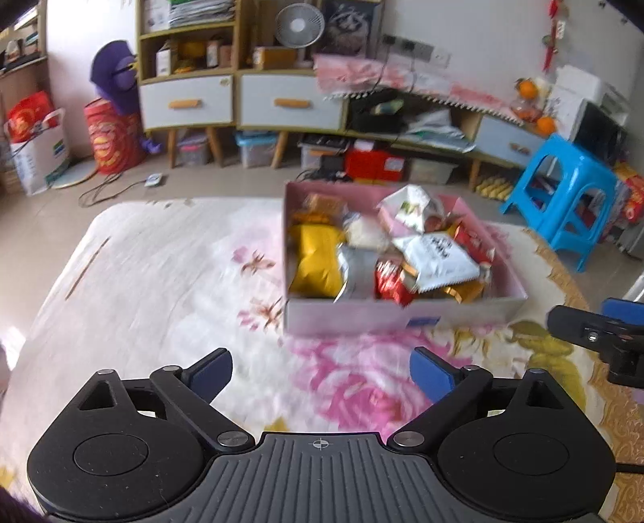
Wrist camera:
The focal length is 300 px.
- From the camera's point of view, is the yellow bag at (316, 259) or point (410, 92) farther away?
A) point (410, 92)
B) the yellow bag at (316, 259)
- A) point (410, 92)
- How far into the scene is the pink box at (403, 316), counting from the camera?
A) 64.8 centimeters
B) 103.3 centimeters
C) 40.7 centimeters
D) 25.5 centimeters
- D) 25.5 centimeters
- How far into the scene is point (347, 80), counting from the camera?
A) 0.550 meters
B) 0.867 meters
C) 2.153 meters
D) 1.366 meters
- B) 0.867 meters
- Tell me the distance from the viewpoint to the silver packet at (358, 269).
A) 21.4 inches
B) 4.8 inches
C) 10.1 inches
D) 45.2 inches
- C) 10.1 inches
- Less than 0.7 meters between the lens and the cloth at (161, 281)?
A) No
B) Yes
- B) Yes
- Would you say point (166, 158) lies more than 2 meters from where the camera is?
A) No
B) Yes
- A) No
